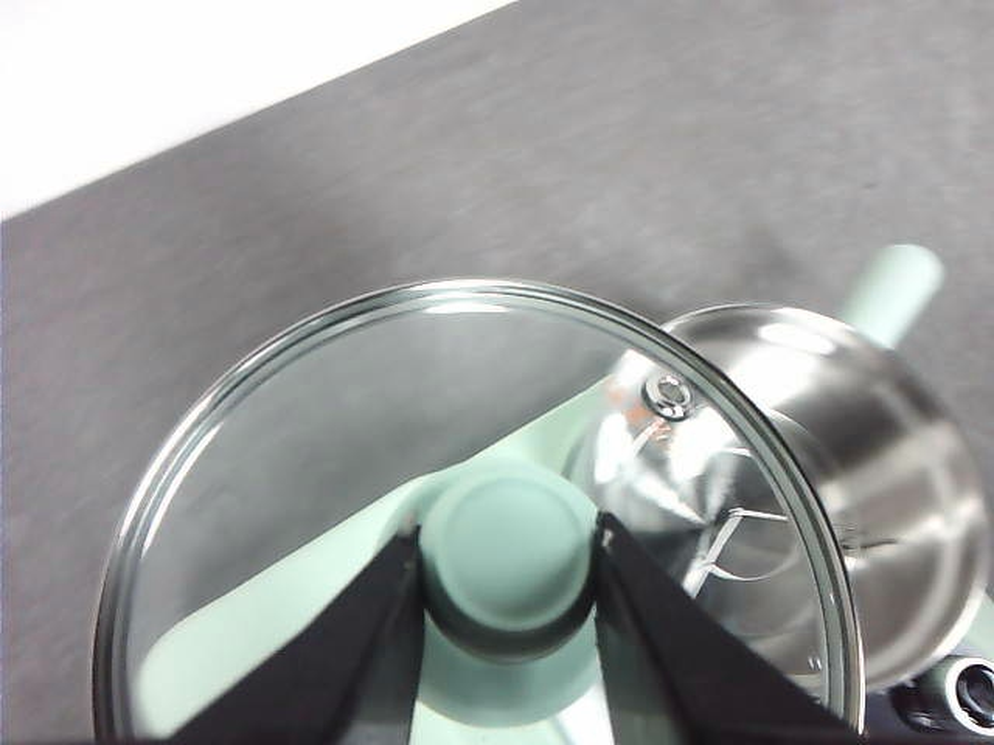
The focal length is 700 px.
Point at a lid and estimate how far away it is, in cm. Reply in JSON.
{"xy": [344, 449], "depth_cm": 18.0}
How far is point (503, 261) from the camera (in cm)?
47.1
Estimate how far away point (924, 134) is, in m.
0.541
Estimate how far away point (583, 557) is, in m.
0.111
